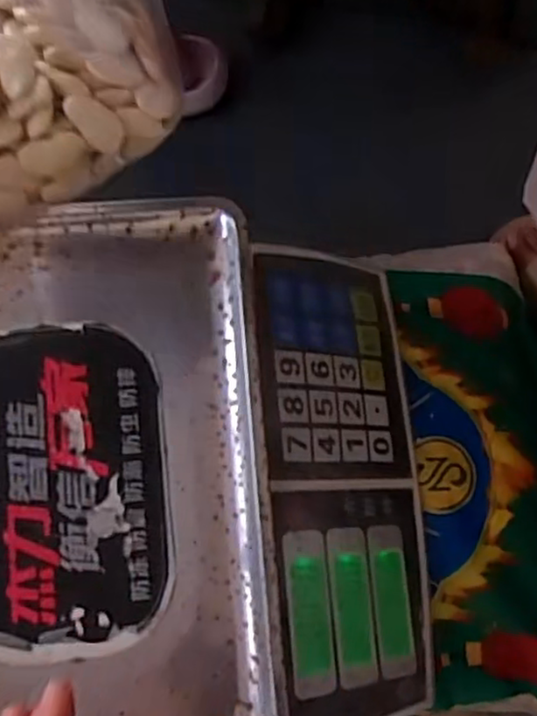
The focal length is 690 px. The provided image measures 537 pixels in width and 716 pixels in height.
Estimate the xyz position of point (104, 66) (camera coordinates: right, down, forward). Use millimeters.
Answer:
(-59, -107, 289)

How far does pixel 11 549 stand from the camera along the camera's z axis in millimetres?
393

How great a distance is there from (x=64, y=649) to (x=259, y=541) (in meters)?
0.121

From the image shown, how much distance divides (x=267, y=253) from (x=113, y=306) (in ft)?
0.361

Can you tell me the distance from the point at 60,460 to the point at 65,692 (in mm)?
184

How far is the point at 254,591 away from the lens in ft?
1.225

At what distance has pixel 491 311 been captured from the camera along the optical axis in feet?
1.880

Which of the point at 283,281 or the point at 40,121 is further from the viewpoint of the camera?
the point at 283,281

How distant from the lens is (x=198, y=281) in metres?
0.436

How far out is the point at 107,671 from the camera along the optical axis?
370mm

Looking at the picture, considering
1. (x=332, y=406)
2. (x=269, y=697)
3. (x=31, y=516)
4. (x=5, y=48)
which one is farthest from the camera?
(x=332, y=406)

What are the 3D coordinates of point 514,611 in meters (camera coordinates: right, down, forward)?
(0.178, 0.184, 0.457)

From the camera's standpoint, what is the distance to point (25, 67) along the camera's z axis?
284 mm

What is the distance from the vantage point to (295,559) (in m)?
0.416

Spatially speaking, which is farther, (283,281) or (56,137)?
(283,281)

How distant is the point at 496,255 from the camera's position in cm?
62.7

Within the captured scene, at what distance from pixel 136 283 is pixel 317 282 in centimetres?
12.6

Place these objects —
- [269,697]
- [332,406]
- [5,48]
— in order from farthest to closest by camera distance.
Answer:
[332,406]
[269,697]
[5,48]

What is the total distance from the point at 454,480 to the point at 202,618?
0.702ft

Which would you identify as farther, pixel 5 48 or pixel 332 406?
pixel 332 406

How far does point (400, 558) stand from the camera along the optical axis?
1.467 ft

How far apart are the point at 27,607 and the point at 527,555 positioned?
341 mm

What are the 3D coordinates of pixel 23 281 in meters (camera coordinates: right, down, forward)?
(-0.142, -0.040, 0.442)
